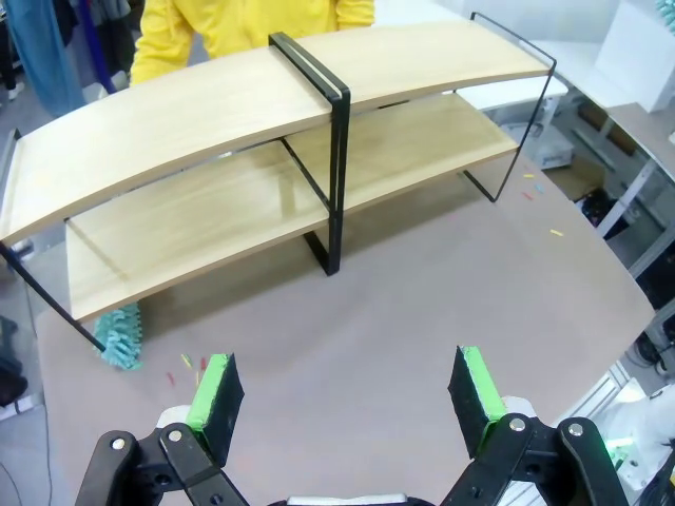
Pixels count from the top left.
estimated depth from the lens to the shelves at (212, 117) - 15 in
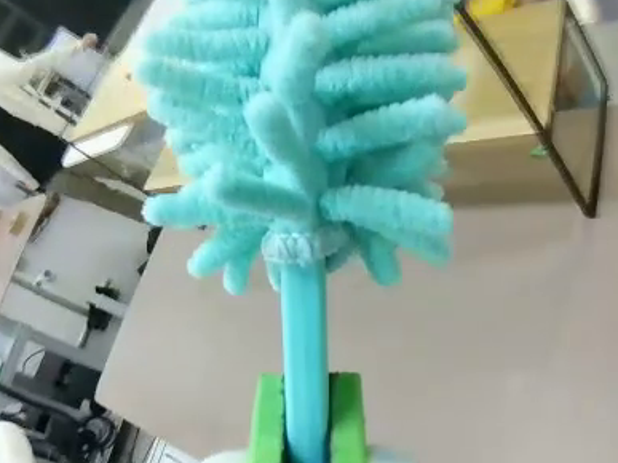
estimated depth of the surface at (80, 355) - 96 in
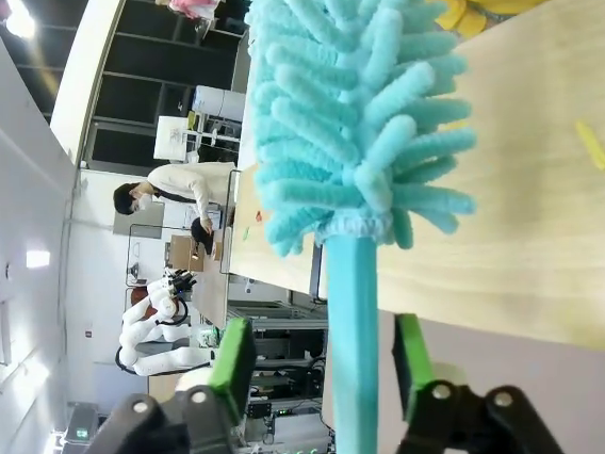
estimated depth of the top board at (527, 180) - 7 in
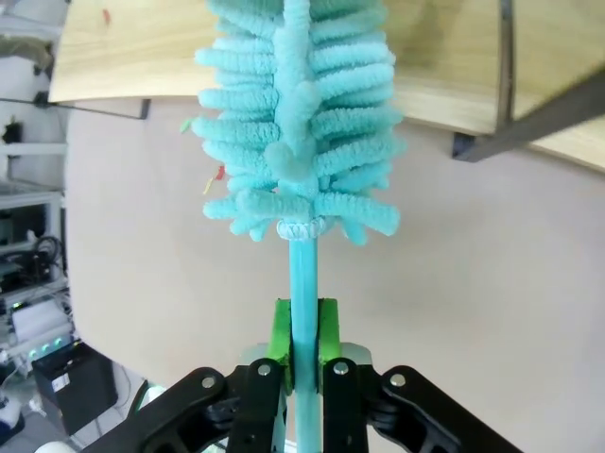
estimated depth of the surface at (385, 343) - 15 in
